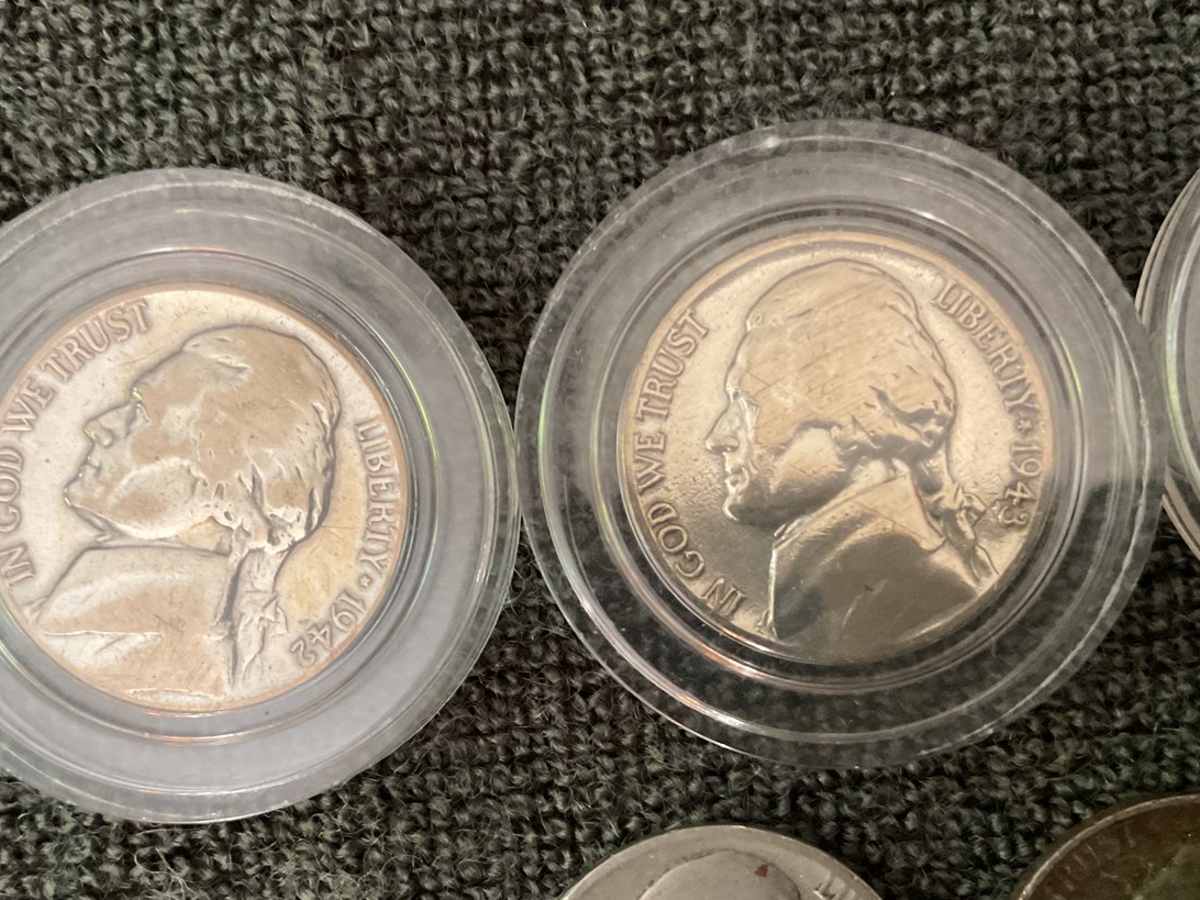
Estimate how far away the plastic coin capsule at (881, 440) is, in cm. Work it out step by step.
Edges: (517, 440), (1164, 440)
Actual size ≈ 3.3 cm
Size in the image = 1164 − 517 = 647 px
Focal length ≈ 1390 px
Depth = focal length × actual size / size in the image = 1390 × 3.3 / 647 = 7.1 cm
